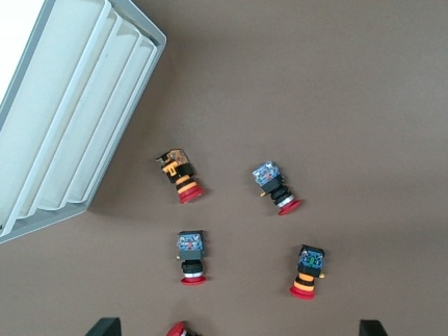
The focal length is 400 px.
The surface at [174, 314] sits 63.3 cm from the camera.
Compared with the surface at [126, 25], the surface at [203, 92] is farther from the lens by 12.2 cm.
The depth of the surface at [273, 247] is 60.9 cm.
